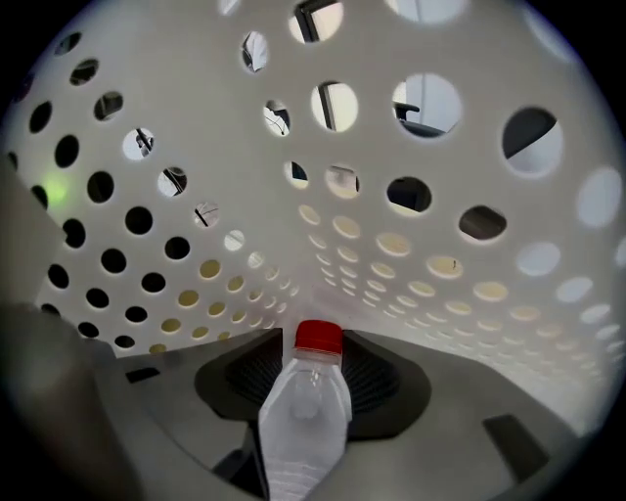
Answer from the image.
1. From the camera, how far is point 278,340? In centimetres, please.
8.7
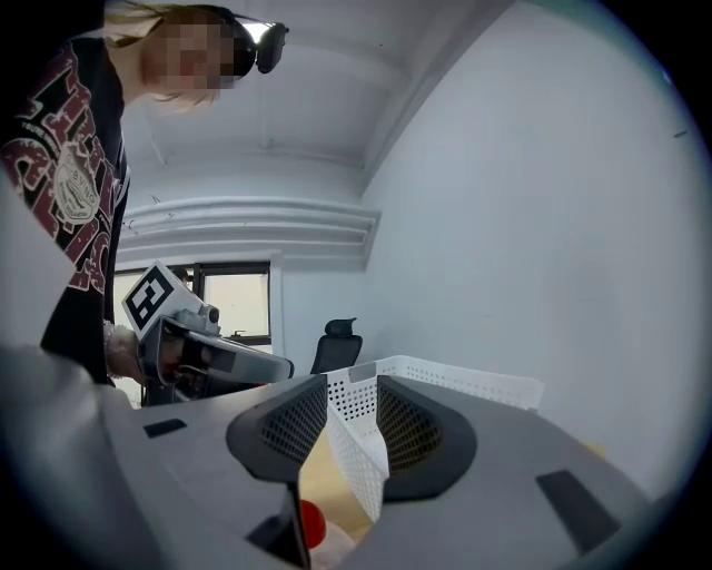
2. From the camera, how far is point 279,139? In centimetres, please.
164.6
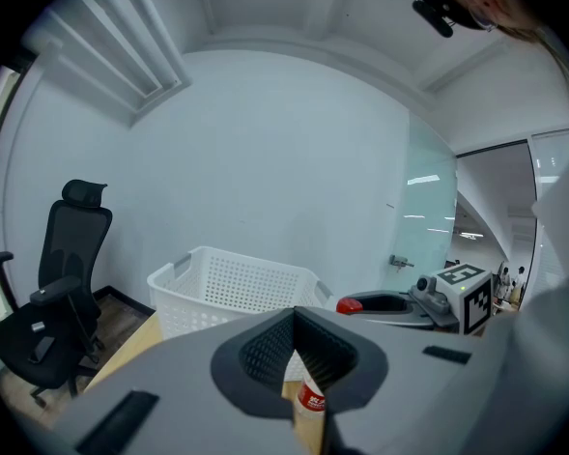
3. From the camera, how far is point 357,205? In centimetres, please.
98.5
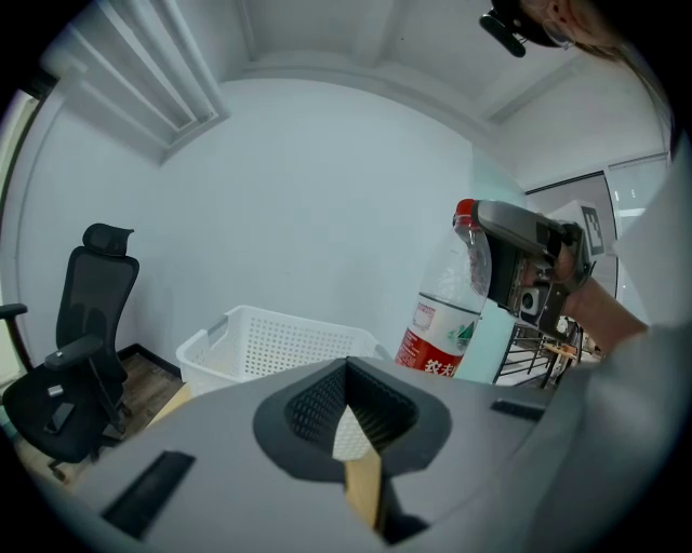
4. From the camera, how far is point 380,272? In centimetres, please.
96.3
